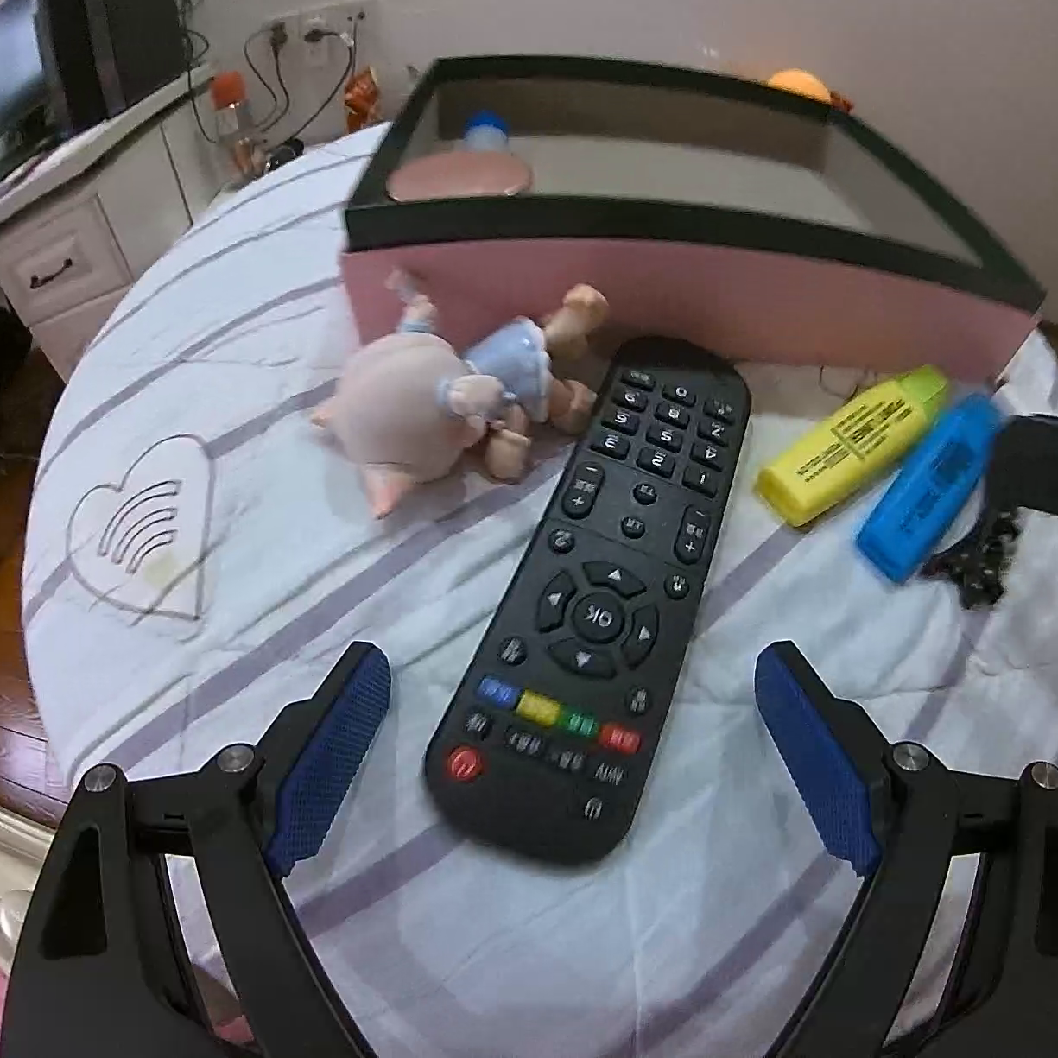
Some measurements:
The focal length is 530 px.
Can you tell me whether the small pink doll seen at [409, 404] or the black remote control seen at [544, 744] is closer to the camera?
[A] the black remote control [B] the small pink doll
[A] the black remote control
